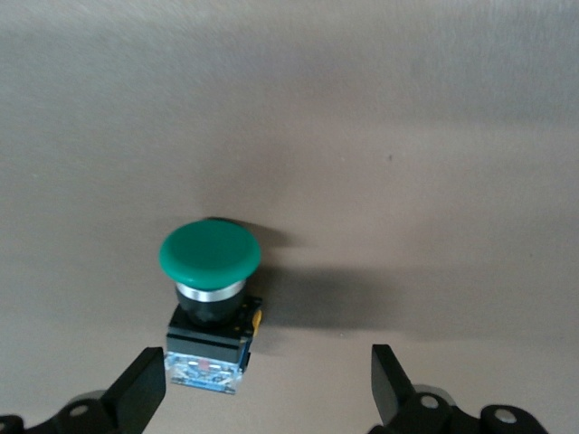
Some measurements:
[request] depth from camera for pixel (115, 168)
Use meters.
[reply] 0.145 meters
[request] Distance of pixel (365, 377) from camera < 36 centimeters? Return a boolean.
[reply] True
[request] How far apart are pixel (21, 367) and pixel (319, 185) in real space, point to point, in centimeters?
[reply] 22.3 centimeters
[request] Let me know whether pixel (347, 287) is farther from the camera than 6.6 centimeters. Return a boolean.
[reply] True
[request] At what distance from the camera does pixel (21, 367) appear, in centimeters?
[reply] 21.7 centimeters
